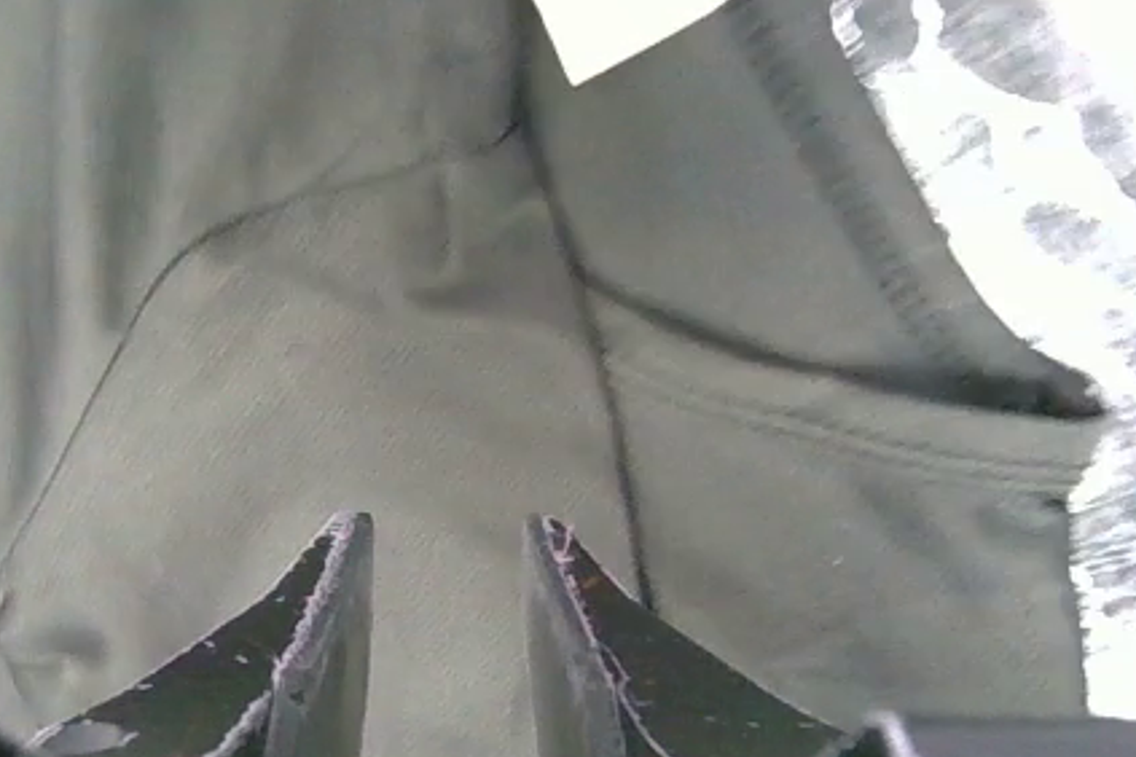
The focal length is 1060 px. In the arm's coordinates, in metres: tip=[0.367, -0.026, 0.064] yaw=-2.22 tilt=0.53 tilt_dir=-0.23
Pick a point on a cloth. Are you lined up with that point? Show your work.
Cloth: at (138, 205)
Going straight down, the gripper lands at: (514, 403)
Error right in the image: about -0.072 m
Error up in the image: about 0.035 m
Image right, in the arm's axes = (cos(yaw), sin(yaw)) = (cos(-2.22), sin(-2.22)) = (-0.605, -0.797)
Image up, in the arm's axes = (-sin(yaw), cos(yaw)) = (0.797, -0.605)
Move = error right * image right + error up * image up = -0.072 * (-0.605, -0.797) + 0.035 * (0.797, -0.605) = (0.071, 0.036) m
Target = tip + move = (0.367, -0.026) + (0.071, 0.036) = (0.438, 0.010) m
Length of the move = sqrt(0.071^2 + 0.036^2) = 0.080 m
Lined up (within 0.02 m)? 0.080 >= 0.02, so no
